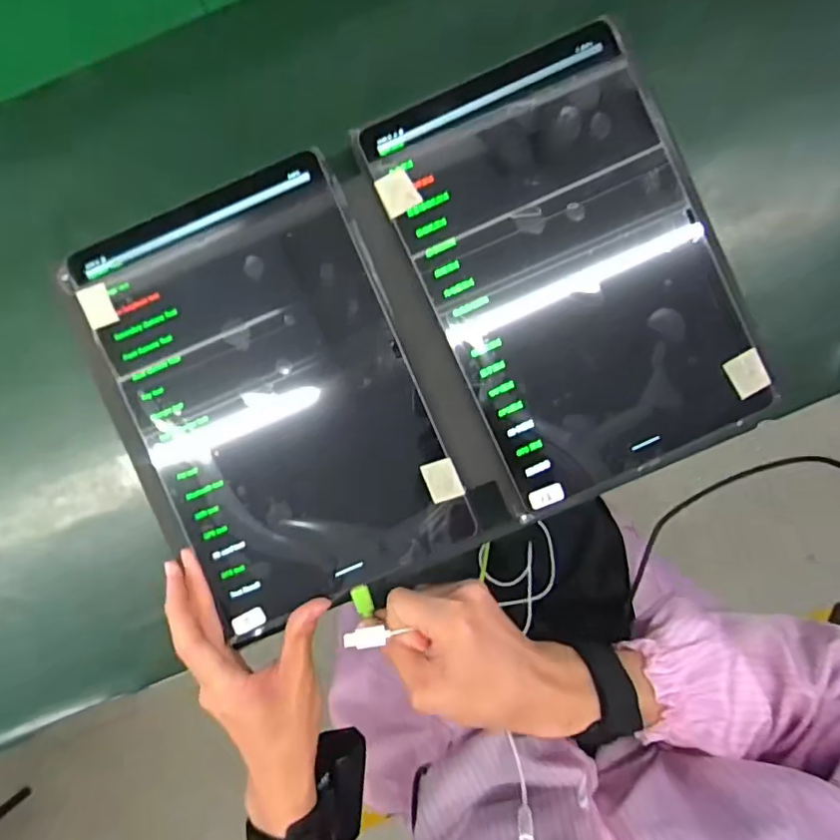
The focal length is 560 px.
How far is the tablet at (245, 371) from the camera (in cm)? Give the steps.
Edge pixels: (176, 208), (348, 593)
Actual size ≈ 25.7 cm
Apparent size = √((348 - 176)² + (593 - 208)²) = 422 px
Depth = focal length × actual size / apparent size = 560 × 25.7 / 422 = 34.1 cm
